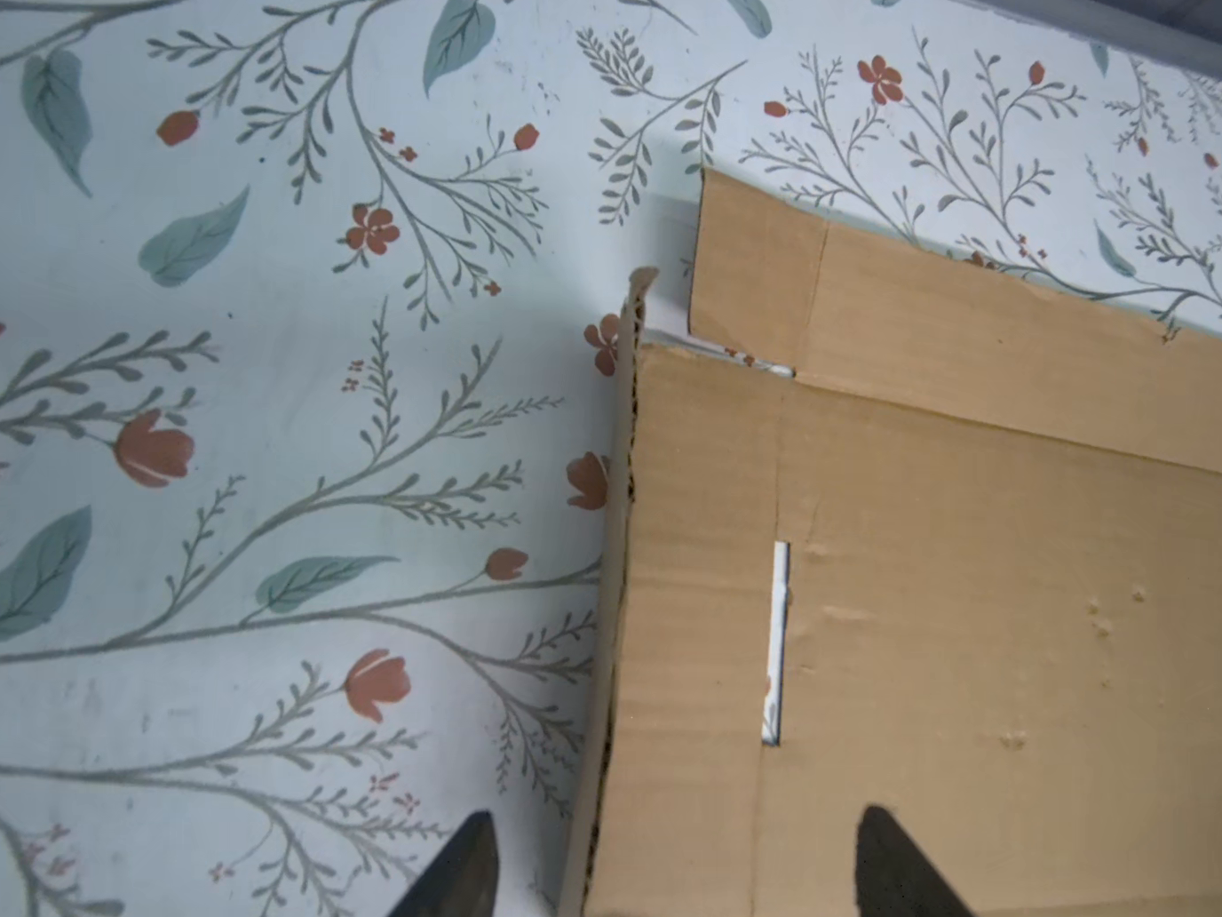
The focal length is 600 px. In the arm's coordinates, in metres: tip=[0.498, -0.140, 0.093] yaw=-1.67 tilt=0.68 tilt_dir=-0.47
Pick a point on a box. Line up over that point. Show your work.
Box: at (1138, 663)
Spot straight below the gripper: (591, 744)
Gap right in the image ≈ 0.212 m
Gap up in the image ≈ 0.015 m
Image right, in the arm's axes = (cos(yaw), sin(yaw)) = (cos(-1.67), sin(-1.67)) = (-0.099, -0.995)
Image up, in the arm's axes = (-sin(yaw), cos(yaw)) = (0.995, -0.099)
Move = gap right · image right + gap up · image up = 0.212 · (-0.099, -0.995) + 0.015 · (0.995, -0.099) = (-0.006, -0.212) m
Goal = tip + move = (0.498, -0.140) + (-0.006, -0.212) = (0.492, -0.352) m
Distance to move = √((-0.006)² + (-0.212)²) = 0.212 m
Lined up before the move (within 0.02 m)? 0.212 ≥ 0.02, so no
